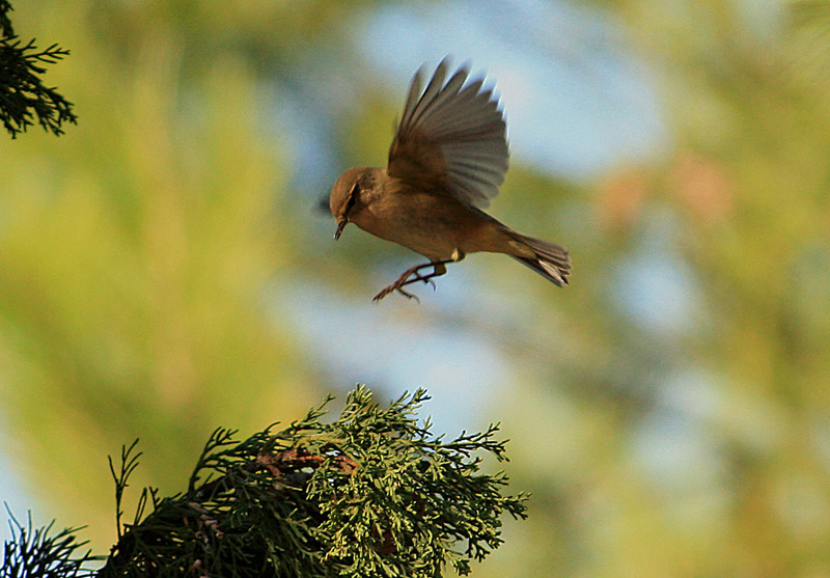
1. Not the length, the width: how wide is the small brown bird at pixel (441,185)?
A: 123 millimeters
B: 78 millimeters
B: 78 millimeters
